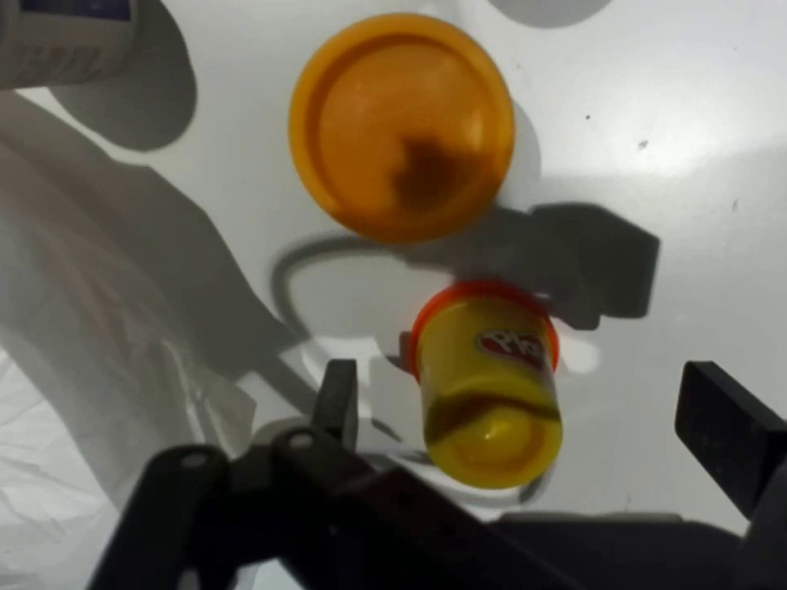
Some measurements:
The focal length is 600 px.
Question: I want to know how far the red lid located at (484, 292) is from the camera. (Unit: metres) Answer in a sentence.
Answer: From where the picture was taken, the red lid located at (484, 292) is about 0.20 m away.

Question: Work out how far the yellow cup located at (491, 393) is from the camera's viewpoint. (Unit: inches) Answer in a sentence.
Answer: In this image, the depth of the yellow cup located at (491, 393) is roughly 6 in.

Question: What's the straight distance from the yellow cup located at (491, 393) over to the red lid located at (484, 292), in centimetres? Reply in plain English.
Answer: Straight-line distance, the yellow cup located at (491, 393) to the red lid located at (484, 292): 5 cm.

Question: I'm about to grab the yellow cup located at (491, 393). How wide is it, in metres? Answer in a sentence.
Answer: To fit around the yellow cup located at (491, 393), the fingers should spread 0.04 m.

